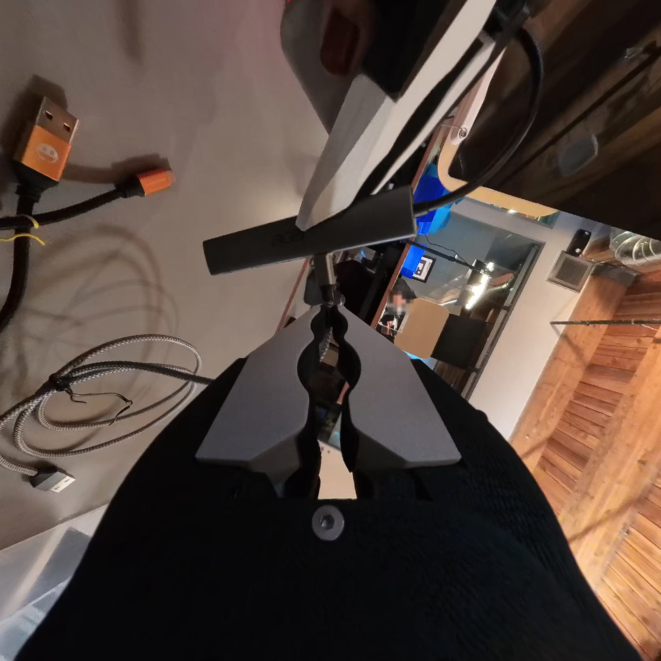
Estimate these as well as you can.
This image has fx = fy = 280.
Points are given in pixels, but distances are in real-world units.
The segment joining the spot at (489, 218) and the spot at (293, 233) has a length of 14 feet.
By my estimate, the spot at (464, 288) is 5 feet from the camera.
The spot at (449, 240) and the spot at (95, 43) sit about 14 feet from each other.
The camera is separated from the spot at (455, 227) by 12 feet.
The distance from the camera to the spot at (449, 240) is 13 feet.
